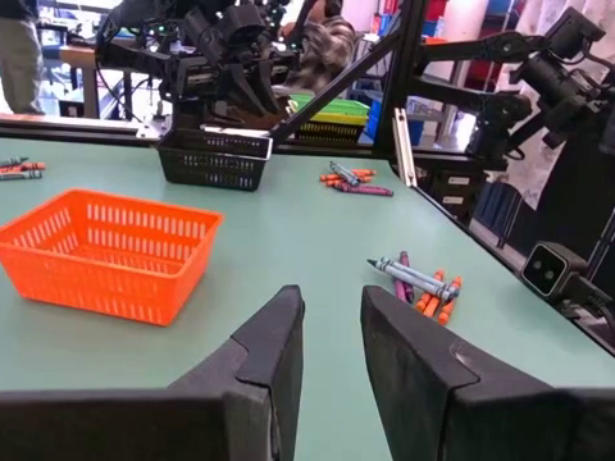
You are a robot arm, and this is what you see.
what's the real distance the spot at pixel (469, 373) to the spot at pixel (229, 149)
(in centimetres) Digits only.
Answer:
58.8
Farther one, the spot at pixel (142, 151) or the spot at pixel (411, 370)?
Answer:
spot at pixel (142, 151)
what is distance of the spot at pixel (229, 149) to the camera
(in centimetres) Digits only.
Answer:
61.6
camera to the spot at pixel (115, 377) distance pls
(in centimetres) Digits only.
Answer:
25.0
How far are the spot at pixel (59, 398) and the spot at pixel (411, 370) from each other? (in centimetres) Digits only.
Answer:
5.4
From the camera, how far is the spot at pixel (469, 373)? (in centimetres) Digits only.
Answer:
6.3
I need to know which is nearer the camera, the spot at pixel (59, 398) or the spot at pixel (273, 313).
Answer:
spot at pixel (59, 398)
Let me check the distance from the spot at pixel (142, 151) to the spot at pixel (273, 313). (in centimetres) Digits only.
Answer:
64.9
